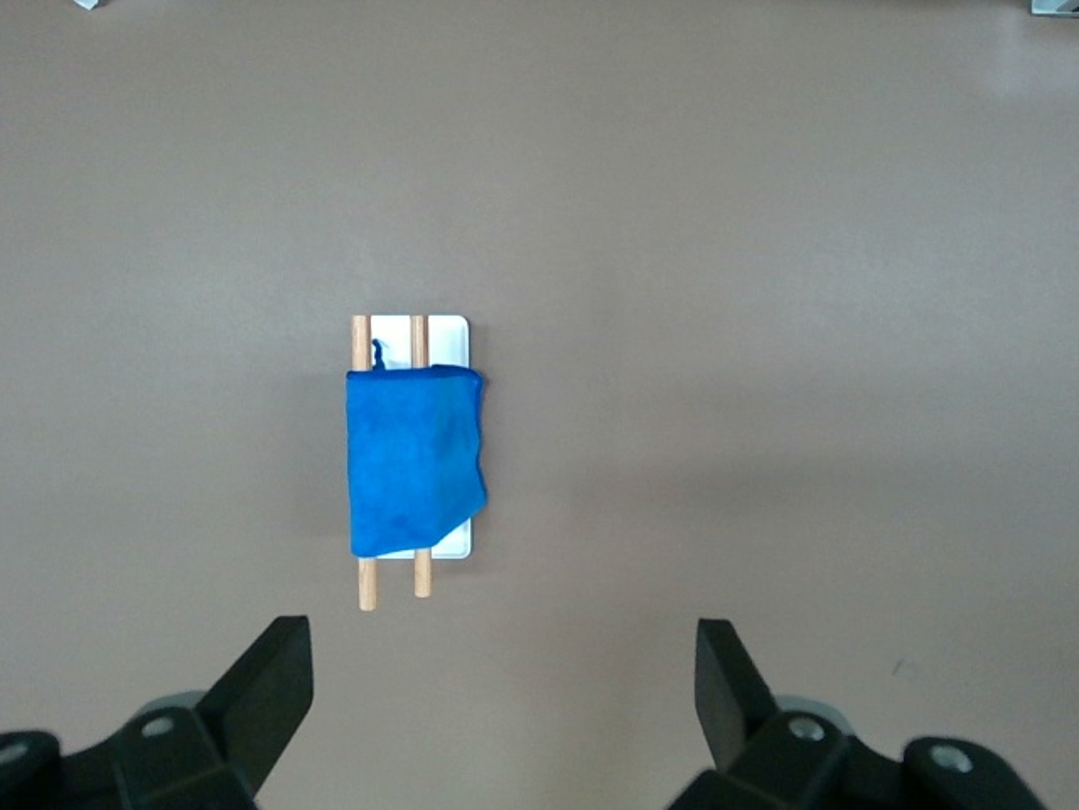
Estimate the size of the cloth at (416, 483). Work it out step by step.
True size: about 14.8 cm
Edges: (413, 370), (419, 548)
Size in pixels = sqrt((419 - 413)^2 + (548 - 370)^2) = 178 px
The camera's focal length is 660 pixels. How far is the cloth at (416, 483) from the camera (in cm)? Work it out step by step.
Distance from the camera = focal length * true size / size in pixels = 660 * 14.8 / 178 = 54.9 cm
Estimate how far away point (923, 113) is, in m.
0.623
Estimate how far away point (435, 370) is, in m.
0.567
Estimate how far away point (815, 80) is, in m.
0.618
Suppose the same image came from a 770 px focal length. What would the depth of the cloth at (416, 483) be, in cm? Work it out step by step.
Distance from the camera = focal length * true size / size in pixels = 770 * 14.8 / 178 = 64.0 cm
